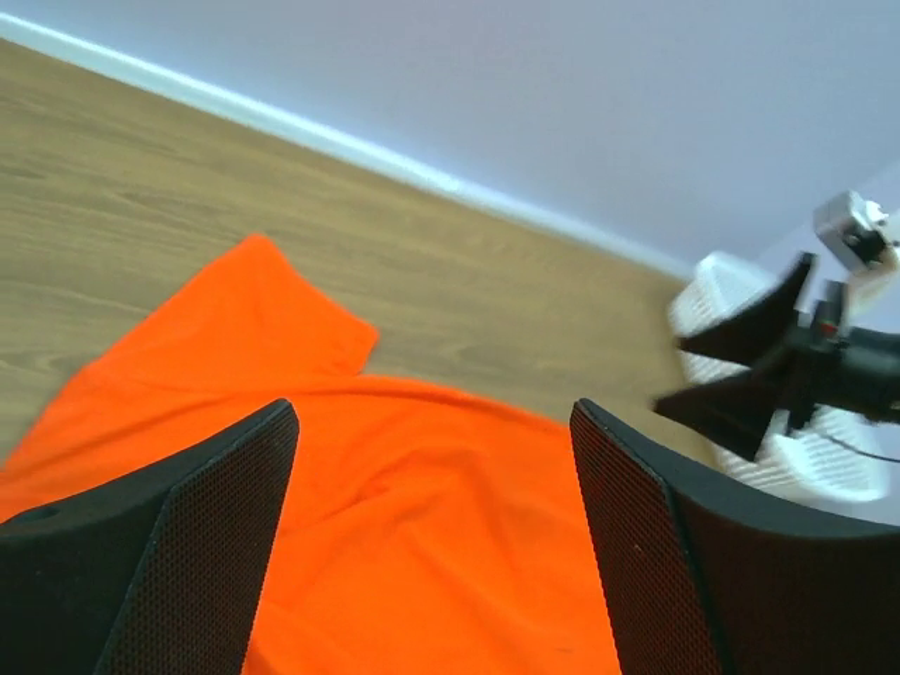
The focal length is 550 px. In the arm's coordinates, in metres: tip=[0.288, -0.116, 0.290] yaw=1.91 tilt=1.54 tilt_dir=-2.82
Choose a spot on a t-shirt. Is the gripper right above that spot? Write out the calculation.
T-shirt: at (432, 551)
Where the gripper would land: (231, 604)
Gap right in the image ≈ 0.142 m
Gap up in the image ≈ 0.052 m
Image right, in the arm's axes = (cos(yaw), sin(yaw)) = (cos(1.91), sin(1.91)) = (-0.333, 0.943)
Image up, in the arm's axes = (-sin(yaw), cos(yaw)) = (-0.943, -0.333)
Move = gap right × image right + gap up × image up = 0.142 × (-0.333, 0.943) + 0.052 × (-0.943, -0.333) = (-0.096, 0.117) m
New position = tip + move = (0.288, -0.116) + (-0.096, 0.117) = (0.192, 0.001) m
Distance to move = √((-0.096)² + 0.117²) = 0.151 m
Lined up (within 0.02 m)? 0.151 ≥ 0.02, so no
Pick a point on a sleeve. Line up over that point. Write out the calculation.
Sleeve: at (248, 324)
Where the gripper would land: (231, 604)
Gap right in the image ≈ -0.036 m (measured parallel to the ground, though from here the point appears right of the landing spot)
Gap up in the image ≈ 0.209 m
Image right, in the arm's axes = (cos(yaw), sin(yaw)) = (cos(1.91), sin(1.91)) = (-0.333, 0.943)
Image up, in the arm's axes = (-sin(yaw), cos(yaw)) = (-0.943, -0.333)
Move = gap right × image right + gap up × image up = -0.036 × (-0.333, 0.943) + 0.209 × (-0.943, -0.333) = (-0.185, -0.104) m
New position = tip + move = (0.288, -0.116) + (-0.185, -0.104) = (0.103, -0.220) m
Distance to move = √((-0.185)² + (-0.104)²) = 0.212 m
Lined up already (within 0.02 m)? 0.212 ≥ 0.02, so no
